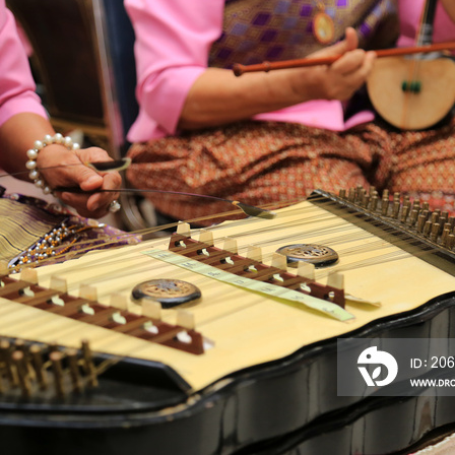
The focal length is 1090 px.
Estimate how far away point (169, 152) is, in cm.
151.9
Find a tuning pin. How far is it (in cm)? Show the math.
Position in the image: (57, 373)
Endpoints: (55, 351), (61, 397)
Apparent size = √((61 − 55)² + (397 − 351)²) = 46 px
Real size ≈ 3.4 cm
Distance from the camera = focal length × real size ÷ apparent size = 1090 × 3.4 ÷ 46 = 80.6 cm
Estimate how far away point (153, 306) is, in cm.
88.7
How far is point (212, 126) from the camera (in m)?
1.510
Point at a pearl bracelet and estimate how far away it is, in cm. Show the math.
Position in the image: (36, 154)
Endpoints: (31, 180), (60, 133)
Apparent size = √((60 − 31)² + (180 − 133)²) = 55 px
Real size ≈ 6.2 cm
Distance from the camera = focal length × real size ÷ apparent size = 1090 × 6.2 ÷ 55 = 122.9 cm
